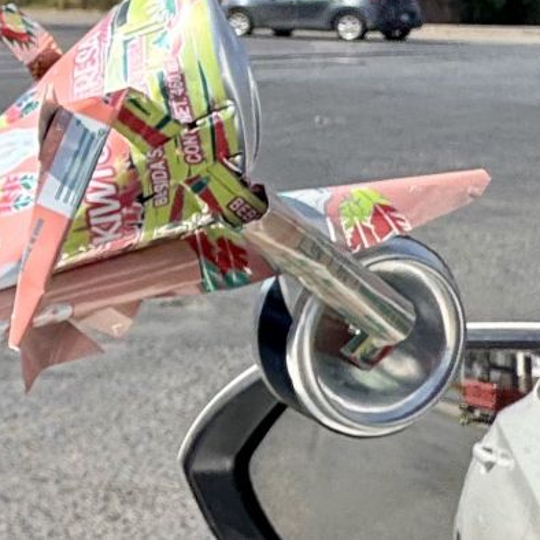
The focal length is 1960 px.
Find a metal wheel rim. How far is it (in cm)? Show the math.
Location: (422, 340)
Edge pixels: (313, 417), (454, 287)
Span in pixels = √((454 − 313)² + (417 − 287)²) = 192 px
True span ≈ 6.3 cm
Depth = focal length × true span ÷ span in pixels = 1960 × 6.3 ÷ 192 = 64.3 cm
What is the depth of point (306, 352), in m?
0.641
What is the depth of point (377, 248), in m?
0.640
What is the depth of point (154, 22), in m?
0.610
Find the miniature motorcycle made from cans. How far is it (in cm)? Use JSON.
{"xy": [29, 243], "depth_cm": 60.7}
